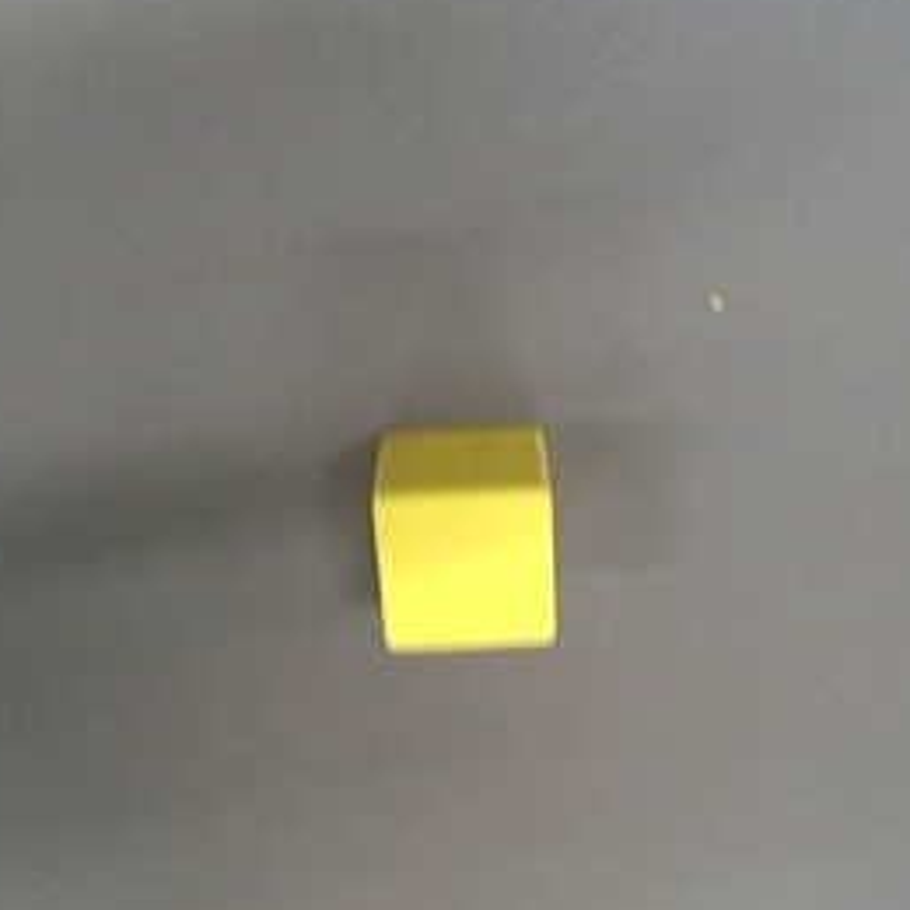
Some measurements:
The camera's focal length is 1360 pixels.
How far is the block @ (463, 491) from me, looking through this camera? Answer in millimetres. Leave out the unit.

374

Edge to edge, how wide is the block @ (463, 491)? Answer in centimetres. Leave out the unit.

4.9

